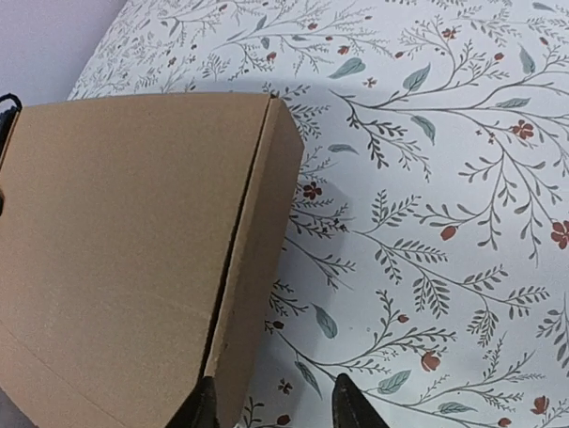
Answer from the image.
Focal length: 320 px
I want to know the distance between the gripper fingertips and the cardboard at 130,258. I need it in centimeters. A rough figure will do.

10 centimeters.

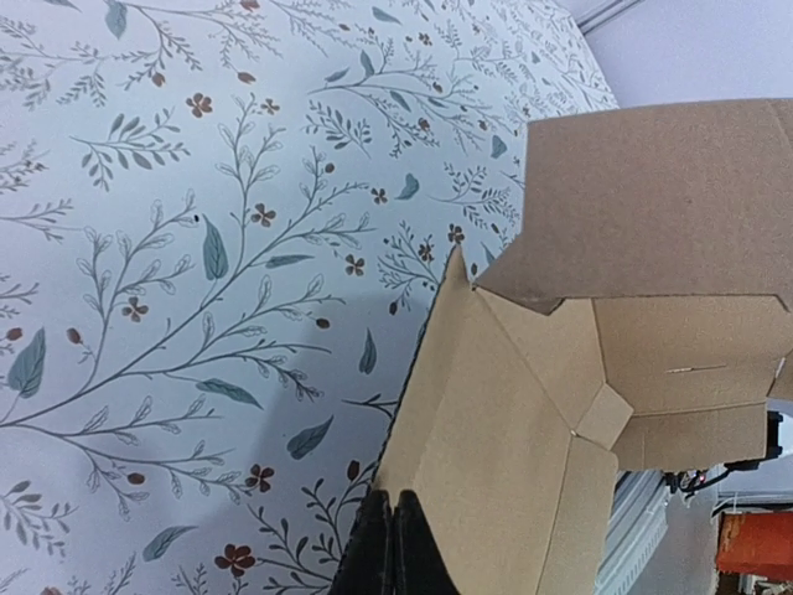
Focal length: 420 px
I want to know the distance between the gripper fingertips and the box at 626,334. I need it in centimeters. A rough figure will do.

26 centimeters.

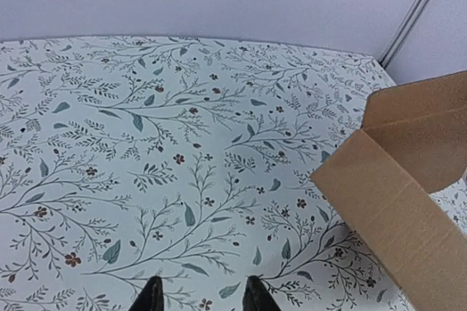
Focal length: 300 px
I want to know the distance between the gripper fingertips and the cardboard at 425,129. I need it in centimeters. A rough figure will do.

28 centimeters.

